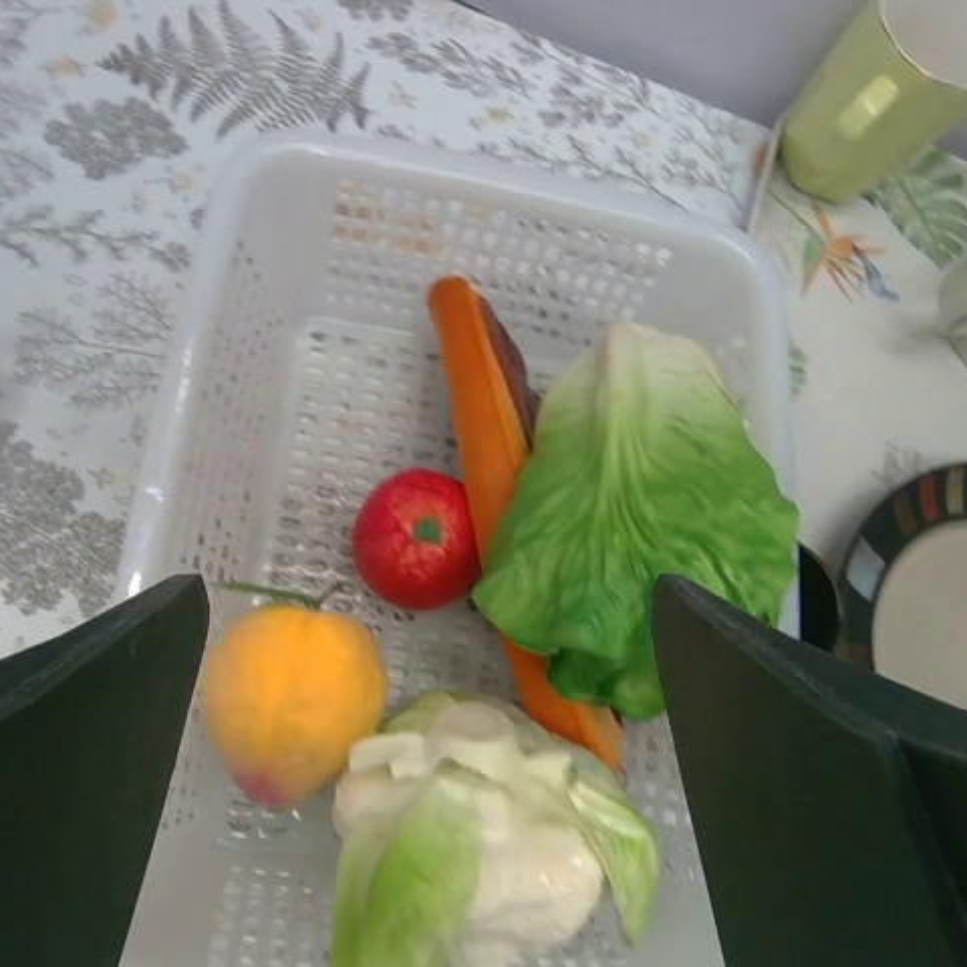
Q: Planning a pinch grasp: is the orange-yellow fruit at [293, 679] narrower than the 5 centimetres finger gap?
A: no
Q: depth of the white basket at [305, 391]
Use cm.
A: Looks like 42.2 centimetres.
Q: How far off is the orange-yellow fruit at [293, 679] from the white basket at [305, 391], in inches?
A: It's about 6.9 inches.
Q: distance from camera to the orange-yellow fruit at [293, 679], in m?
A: Somewhere near 0.299 metres.
